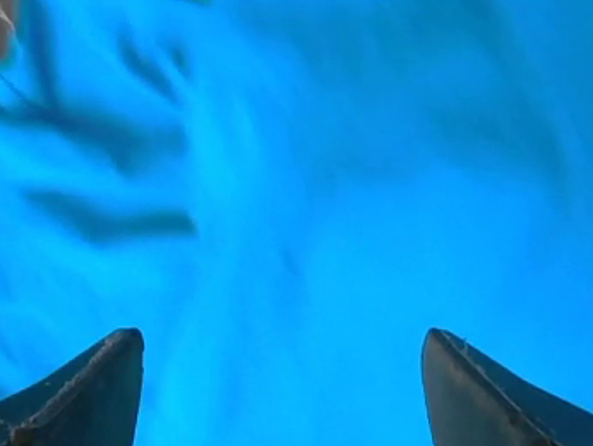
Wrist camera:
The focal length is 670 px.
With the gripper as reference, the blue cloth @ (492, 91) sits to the right.
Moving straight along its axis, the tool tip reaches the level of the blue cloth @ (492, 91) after 0.102 metres.
